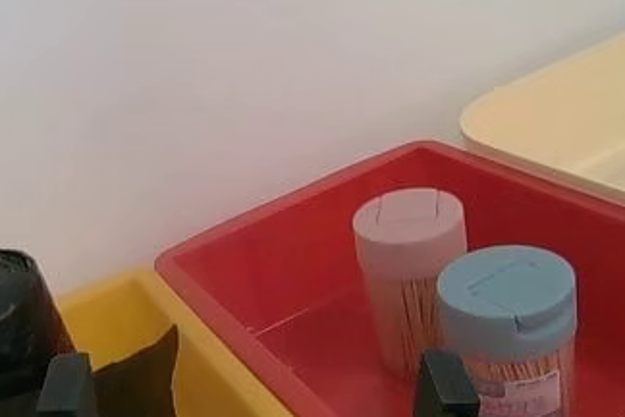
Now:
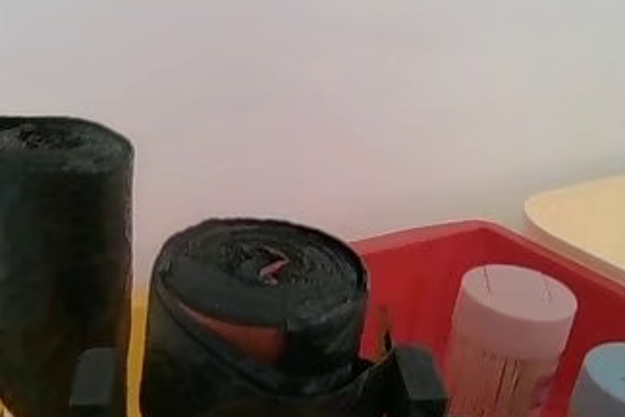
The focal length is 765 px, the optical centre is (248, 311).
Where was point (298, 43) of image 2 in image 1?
[199, 23]
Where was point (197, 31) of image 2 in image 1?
[96, 45]
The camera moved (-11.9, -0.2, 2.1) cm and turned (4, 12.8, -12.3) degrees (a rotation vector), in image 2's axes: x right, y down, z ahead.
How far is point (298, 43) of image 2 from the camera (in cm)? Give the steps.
Match in image 1: (199, 23)
Lens distortion: small
With the camera's turn undone = (199, 23) rotated by (-4, -12.8, 12.3) degrees = (85, 52)
Disparity in x = 85 - 298 = -213 px
Pixels from centre = 85 - 248 = -163 px
Depth = (focal length * move right - pixels from centre * move ahead) / disparity = (765 * (-11.9) - (-163) * 2.1) / (-213) = (-9103.5 - (-342.3)) / (-213) = -8761.2 / (-213) = 41.1 cm
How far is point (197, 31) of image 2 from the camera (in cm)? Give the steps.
Match in image 1: (96, 45)
Lens distortion: small
With the camera's turn undone = (96, 45) rotated by (-4, -12.8, 12.3) degrees = (-27, 43)
Disparity in x = -27 - 197 = -224 px
Pixels from centre = -27 - 248 = -275 px
Depth = (focal length * move right - pixels from centre * move ahead) / disparity = (765 * (-11.9) - (-275) * 2.1) / (-224) = (-9103.5 - (-577.5)) / (-224) = -8526 / (-224) = 38.1 cm
